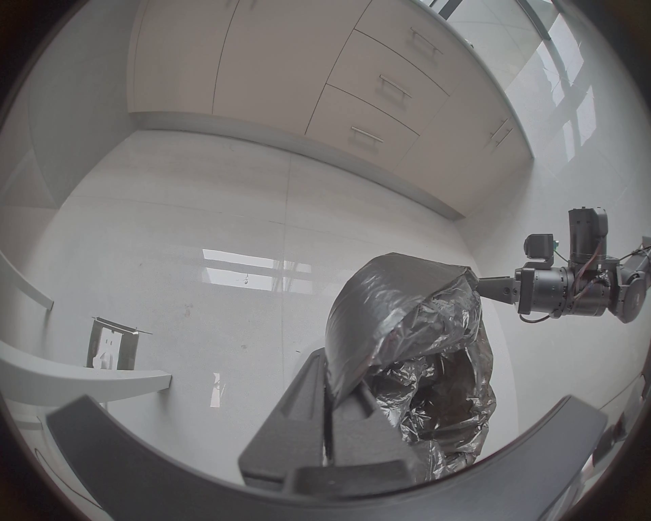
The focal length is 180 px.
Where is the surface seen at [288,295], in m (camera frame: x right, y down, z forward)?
(-0.083, 0.077, 0.379)

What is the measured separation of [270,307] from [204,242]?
8.52 inches

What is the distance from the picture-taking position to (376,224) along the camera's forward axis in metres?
0.672

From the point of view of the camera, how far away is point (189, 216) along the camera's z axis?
1.211 ft

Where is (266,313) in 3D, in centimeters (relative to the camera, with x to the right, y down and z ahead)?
(-12.0, 10.8, 33.9)

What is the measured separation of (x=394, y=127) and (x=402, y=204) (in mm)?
414

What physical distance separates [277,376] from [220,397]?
0.363ft

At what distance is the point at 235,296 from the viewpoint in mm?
329

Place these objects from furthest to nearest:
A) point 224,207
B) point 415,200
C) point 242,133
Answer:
point 415,200 > point 242,133 > point 224,207

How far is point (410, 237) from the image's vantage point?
0.739 m

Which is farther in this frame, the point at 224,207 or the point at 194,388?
the point at 224,207

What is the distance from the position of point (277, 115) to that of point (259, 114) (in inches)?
2.75

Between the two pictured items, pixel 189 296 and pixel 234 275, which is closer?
pixel 189 296

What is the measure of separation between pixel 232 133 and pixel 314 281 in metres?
0.710

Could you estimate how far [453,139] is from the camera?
0.601 metres

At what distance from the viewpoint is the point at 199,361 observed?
0.239 m

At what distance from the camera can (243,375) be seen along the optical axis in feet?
0.852

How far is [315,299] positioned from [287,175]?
0.472m

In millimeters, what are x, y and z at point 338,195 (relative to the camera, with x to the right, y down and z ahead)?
(52, -259, 669)

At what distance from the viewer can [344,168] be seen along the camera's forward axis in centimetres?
80.4

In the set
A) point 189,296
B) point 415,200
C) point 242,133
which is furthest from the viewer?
point 415,200

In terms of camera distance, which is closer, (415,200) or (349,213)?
(349,213)

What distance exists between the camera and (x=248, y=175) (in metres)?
0.526
